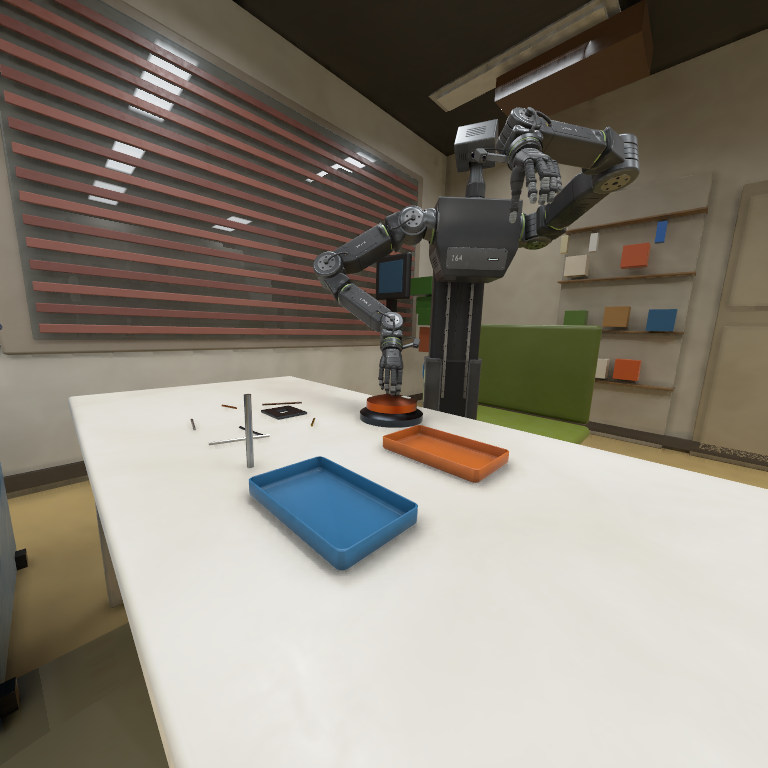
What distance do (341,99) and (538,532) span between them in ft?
12.469

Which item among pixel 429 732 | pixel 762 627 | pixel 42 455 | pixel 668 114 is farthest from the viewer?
pixel 668 114

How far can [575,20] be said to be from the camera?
226.5cm

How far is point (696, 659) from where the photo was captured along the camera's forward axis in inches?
9.88

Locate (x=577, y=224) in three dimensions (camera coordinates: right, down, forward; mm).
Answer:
(1910, -1575, 3168)

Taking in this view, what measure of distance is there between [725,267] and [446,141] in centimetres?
306.3

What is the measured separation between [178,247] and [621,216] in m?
3.677

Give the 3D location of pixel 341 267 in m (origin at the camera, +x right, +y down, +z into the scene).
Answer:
(-0.134, -0.367, 1.012)

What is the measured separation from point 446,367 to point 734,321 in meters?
2.816

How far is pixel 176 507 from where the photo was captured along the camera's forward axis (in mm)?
435

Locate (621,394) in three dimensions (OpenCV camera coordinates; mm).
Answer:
(2266, 100, 3062)

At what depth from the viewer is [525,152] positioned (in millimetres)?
585

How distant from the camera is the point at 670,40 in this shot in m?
2.436

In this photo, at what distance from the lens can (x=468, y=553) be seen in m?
0.362

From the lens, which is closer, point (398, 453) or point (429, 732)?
point (429, 732)

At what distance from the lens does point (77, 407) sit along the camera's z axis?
90.9cm

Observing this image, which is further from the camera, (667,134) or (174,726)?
(667,134)

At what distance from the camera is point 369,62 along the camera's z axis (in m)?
2.723

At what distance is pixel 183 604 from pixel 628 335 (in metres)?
3.697

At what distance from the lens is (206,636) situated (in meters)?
0.257

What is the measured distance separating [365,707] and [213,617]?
0.148m

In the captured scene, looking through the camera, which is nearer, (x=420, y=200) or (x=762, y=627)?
(x=762, y=627)

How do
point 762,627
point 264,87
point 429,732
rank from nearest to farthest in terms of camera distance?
point 429,732 → point 762,627 → point 264,87
